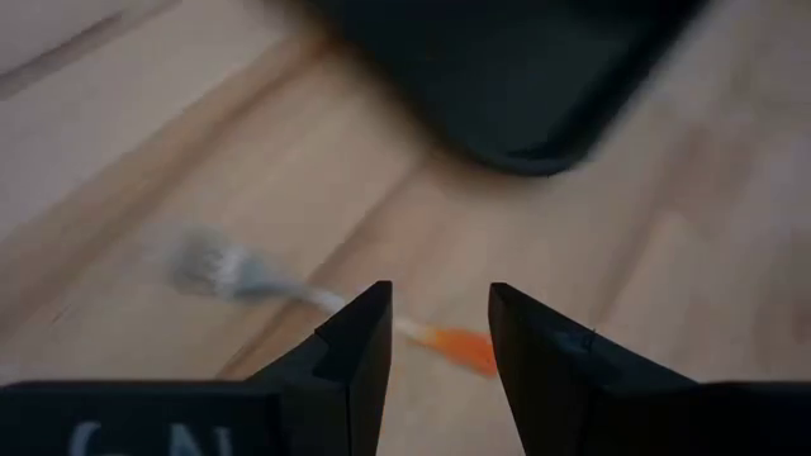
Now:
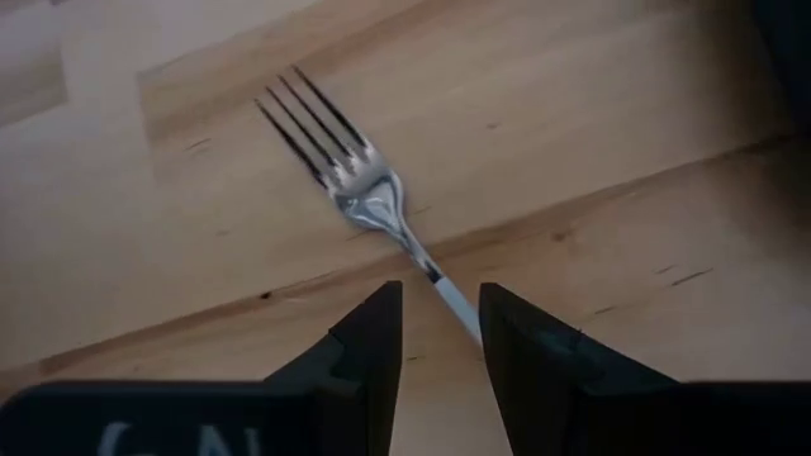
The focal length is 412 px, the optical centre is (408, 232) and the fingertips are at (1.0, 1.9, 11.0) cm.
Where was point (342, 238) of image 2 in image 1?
[242, 315]
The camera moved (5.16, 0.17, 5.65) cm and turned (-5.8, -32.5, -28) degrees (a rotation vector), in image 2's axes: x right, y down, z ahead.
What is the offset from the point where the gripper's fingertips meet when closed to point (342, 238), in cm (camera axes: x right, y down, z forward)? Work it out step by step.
In image 1: (242, 315)
Lens distortion: small
With the camera's turn undone = (242, 315) rotated by (5.8, 32.5, 28) degrees = (468, 243)
Shift in x = 468 - 342 = 126 px
Pixels from centre = 468 - 408 = 60 px
Depth = (focal length · move right - pixels from centre · move ahead) / shift = (412 · 5.16 - 60 · 5.65) / 126 = (2125.92 - 339) / 126 = 1786.92 / 126 = 14.2 cm
Right of the camera = (x - centre x) · depth / focal length = (342 - 408) · 14.2 / 412 = -2.3 cm
Down from the camera = (y - centre y) · depth / focal length = (238 - 232) · 14.2 / 412 = 0.2 cm
Offset = (right, down, depth) - fingertips = (-2.3, 0.2, 14.2) - (1.0, 1.9, 11.0) = (-3.3, -1.7, 3.2) cm
Would closing now pinch that exact spot? no
